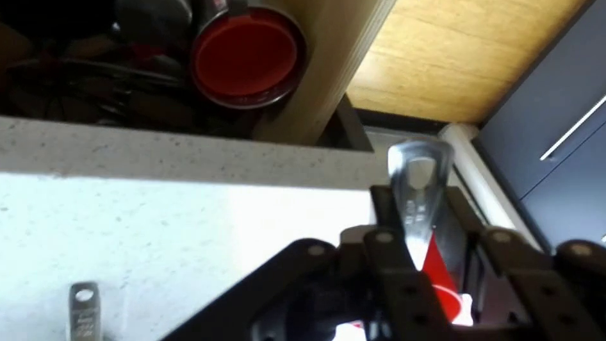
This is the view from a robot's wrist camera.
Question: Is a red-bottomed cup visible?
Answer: yes

